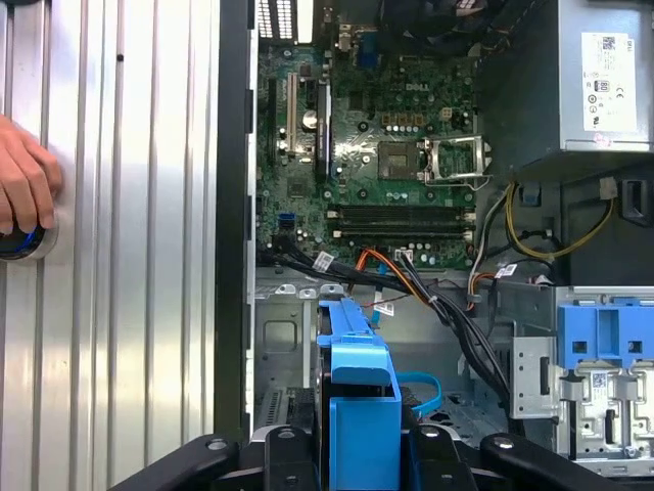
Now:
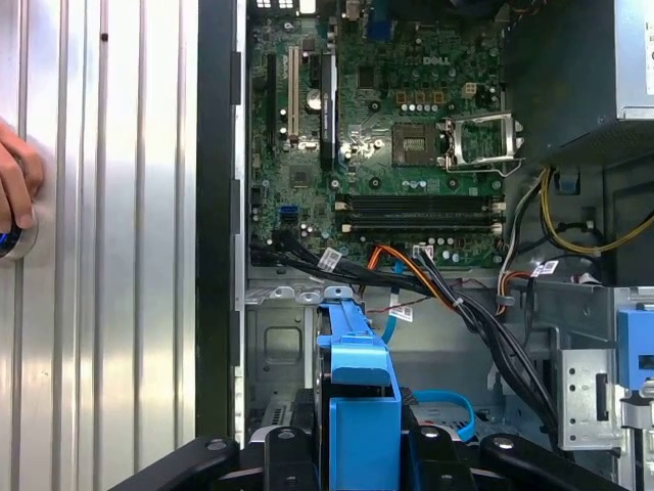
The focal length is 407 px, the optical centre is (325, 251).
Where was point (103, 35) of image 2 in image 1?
[119, 55]
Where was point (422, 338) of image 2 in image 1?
[401, 330]
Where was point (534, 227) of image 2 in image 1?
[501, 234]
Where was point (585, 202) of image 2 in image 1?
[545, 212]
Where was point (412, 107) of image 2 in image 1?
[395, 128]
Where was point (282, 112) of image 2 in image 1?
[281, 130]
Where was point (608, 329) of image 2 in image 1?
[551, 321]
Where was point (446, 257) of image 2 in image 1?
[423, 260]
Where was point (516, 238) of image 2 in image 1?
[485, 244]
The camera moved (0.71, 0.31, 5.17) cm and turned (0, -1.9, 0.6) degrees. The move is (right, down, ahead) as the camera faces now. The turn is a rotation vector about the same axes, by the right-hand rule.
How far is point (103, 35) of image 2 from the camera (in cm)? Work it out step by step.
Match in image 1: (119, 55)
Lens distortion: small
Without the rotation = (119, 55) rotated by (0, 1.9, -0.6) degrees = (134, 60)
Shift in x = 134 - 103 = 31 px
Pixels from centre = 134 - 325 = -191 px
Depth = (focal length · move right - pixels from centre · move ahead) / shift = (407 · 0.71 - (-191) · 5.17) / 31 = (288.97 - (-987.47)) / 31 = 1276.44 / 31 = 41.2 cm
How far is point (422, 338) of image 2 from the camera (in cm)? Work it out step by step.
Match in image 1: (401, 330)
Lens distortion: small
Without the rotation = (401, 330) rotated by (0, 1.9, -0.6) degrees = (416, 330)
Shift in y = 330 - 338 = -8 px, too small to triangulate
Depth ≈ 40.7 cm
